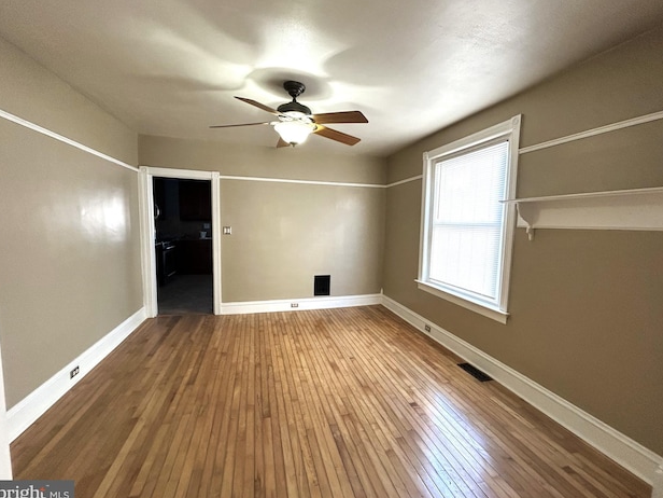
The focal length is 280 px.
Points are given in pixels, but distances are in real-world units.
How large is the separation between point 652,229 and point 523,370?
1.38 metres

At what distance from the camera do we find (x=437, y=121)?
3083 mm

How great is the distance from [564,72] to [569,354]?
203 centimetres

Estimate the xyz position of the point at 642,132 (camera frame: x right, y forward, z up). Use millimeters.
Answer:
(1816, 1613, 682)

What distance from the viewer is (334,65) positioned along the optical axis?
80.4 inches

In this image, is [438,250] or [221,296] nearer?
[438,250]

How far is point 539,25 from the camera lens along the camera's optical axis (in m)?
1.56

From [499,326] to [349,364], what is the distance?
148 cm

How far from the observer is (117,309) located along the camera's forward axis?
10.5 ft

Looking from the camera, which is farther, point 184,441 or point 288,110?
point 288,110

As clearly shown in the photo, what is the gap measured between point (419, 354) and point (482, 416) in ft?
3.30

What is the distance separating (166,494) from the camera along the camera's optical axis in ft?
4.83

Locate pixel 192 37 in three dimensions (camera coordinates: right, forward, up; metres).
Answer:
(-0.87, 1.76, 1.32)

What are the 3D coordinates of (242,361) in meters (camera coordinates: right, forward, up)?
(-0.90, 2.87, -1.15)

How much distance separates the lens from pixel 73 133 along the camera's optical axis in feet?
8.08

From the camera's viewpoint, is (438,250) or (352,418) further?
(438,250)

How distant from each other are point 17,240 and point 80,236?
67 cm

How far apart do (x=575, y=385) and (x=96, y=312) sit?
4135mm

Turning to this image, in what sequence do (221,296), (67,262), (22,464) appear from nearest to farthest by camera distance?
1. (22,464)
2. (67,262)
3. (221,296)

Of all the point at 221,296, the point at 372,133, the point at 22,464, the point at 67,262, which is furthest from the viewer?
the point at 221,296

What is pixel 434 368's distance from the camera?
2796mm

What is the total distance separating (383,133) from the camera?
353 centimetres

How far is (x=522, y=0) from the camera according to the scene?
4.62ft
